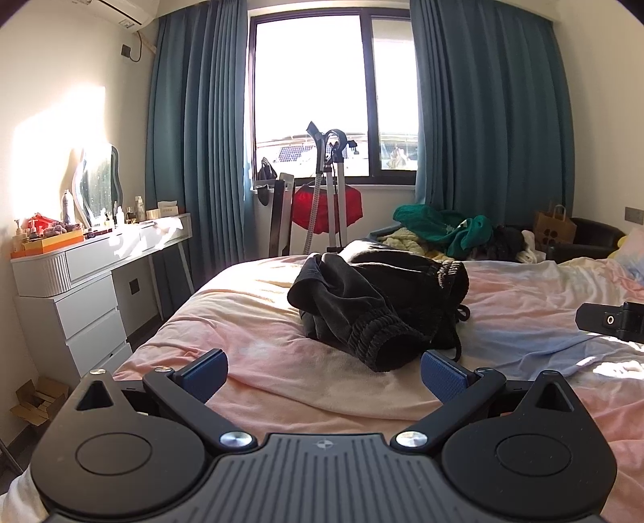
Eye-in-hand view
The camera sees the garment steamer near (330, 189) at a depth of 140.8 centimeters.
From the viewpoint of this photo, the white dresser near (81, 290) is 88.4 centimeters away.
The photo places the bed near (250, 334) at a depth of 48.8 centimeters.
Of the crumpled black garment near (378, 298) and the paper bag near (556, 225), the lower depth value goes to the crumpled black garment.
